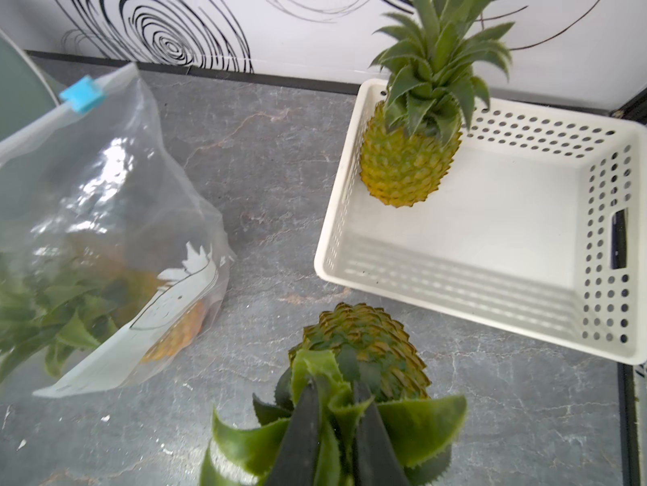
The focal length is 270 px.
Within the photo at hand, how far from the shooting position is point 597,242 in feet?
1.049

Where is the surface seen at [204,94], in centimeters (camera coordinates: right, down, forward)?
(-20.7, -24.2, 48.2)

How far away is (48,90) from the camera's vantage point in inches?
17.53

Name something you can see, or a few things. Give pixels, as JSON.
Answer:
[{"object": "loose pineapple", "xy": [367, 345]}, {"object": "white basket", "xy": [479, 307]}]

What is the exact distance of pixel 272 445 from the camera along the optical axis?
0.084m

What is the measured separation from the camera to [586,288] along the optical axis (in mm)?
320

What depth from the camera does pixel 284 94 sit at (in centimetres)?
46.3

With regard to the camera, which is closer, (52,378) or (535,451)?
(52,378)

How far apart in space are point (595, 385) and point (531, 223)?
7.76 inches

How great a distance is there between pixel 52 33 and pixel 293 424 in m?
0.784

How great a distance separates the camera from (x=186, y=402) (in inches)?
14.55

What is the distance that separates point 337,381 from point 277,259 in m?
0.316

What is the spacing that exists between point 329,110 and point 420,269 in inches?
10.97

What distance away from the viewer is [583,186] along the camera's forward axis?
14.07 inches

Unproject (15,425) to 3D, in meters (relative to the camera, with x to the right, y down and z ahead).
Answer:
(-0.424, 0.234, 0.391)

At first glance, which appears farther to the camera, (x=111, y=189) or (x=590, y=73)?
(x=590, y=73)

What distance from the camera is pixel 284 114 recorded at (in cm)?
45.4
